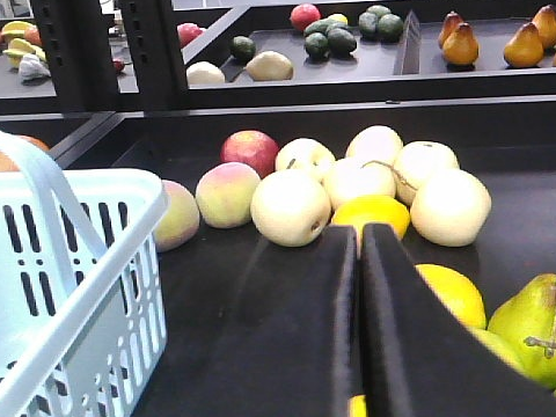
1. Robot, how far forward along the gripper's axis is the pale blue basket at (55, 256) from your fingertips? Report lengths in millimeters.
177
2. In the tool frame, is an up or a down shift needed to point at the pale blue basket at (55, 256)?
down
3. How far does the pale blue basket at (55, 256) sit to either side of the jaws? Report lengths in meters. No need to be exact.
left by 0.17
